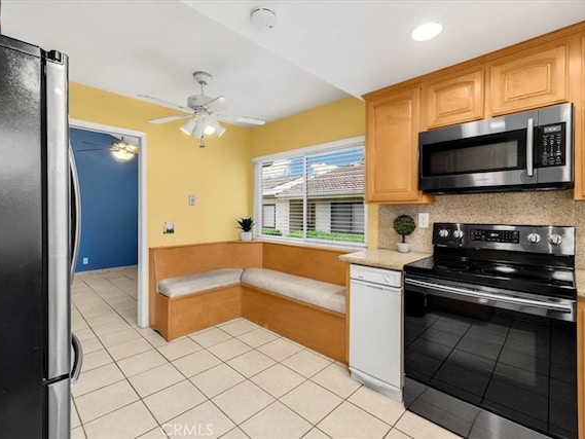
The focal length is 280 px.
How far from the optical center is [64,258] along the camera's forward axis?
83 cm

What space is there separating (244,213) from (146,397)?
2.70 m

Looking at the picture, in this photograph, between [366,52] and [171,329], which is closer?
[366,52]

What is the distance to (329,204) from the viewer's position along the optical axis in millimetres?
3519

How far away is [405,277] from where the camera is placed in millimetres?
1976

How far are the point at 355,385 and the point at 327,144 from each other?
8.11 feet

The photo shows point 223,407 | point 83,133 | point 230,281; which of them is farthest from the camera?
point 83,133

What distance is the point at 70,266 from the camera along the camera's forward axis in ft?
2.82

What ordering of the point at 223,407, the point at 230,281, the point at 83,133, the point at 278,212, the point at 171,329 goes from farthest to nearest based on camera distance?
the point at 83,133 > the point at 278,212 > the point at 230,281 > the point at 171,329 > the point at 223,407

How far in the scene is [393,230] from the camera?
2748 millimetres

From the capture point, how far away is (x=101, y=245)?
563 centimetres

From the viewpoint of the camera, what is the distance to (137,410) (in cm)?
189

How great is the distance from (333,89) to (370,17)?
1.44 meters

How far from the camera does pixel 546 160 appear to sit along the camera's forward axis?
175 cm

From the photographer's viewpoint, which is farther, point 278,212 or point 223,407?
point 278,212

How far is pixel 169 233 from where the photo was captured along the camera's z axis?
3444 millimetres

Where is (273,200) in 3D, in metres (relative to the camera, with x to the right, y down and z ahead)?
(-0.28, -0.27, 4.17)

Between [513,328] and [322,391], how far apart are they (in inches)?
52.5

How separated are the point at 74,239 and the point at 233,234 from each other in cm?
327

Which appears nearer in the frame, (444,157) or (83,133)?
(444,157)

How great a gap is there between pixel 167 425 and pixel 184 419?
0.34 ft

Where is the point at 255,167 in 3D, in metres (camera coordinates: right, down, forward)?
(-0.58, -0.81, 4.36)

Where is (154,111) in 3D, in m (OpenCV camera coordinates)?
(-1.64, -1.28, 3.30)
